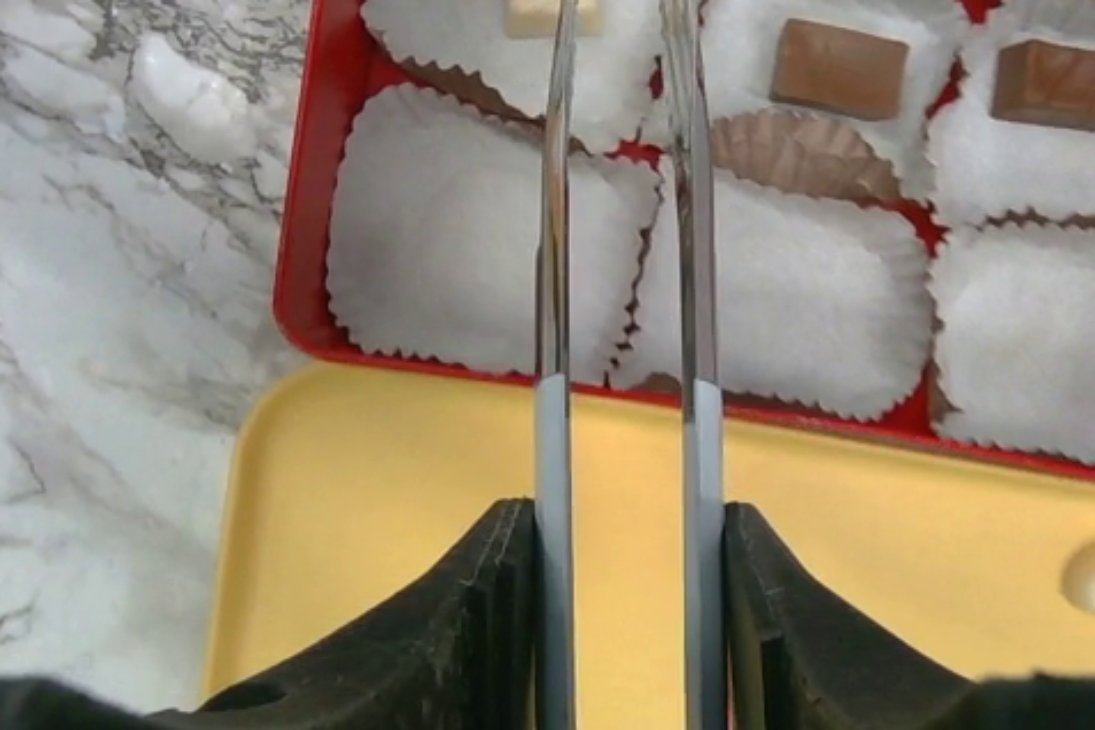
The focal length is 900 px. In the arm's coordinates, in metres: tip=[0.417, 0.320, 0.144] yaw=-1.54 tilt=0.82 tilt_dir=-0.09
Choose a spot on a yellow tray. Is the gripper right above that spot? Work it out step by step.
Yellow tray: pixel (366, 467)
Going straight down, the gripper lands at: (601, 449)
Offset right in the image ≈ -0.068 m
Offset up in the image ≈ -0.004 m
Image right, in the arm's axes = (cos(yaw), sin(yaw)) = (cos(-1.54), sin(-1.54)) = (0.031, -1.000)
Image up, in the arm's axes = (-sin(yaw), cos(yaw)) = (1.000, 0.031)
Move = offset right × image right + offset up × image up = -0.068 × (0.031, -1.000) + (-0.004) × (1.000, 0.031) = (-0.006, 0.068) m
Target = tip + move = (0.417, 0.320) + (-0.006, 0.068) = (0.411, 0.388) m
Length of the move = √((-0.006)² + 0.068²) = 0.068 m
Lined up (within 0.02 m)? 0.068 ≥ 0.02, so no
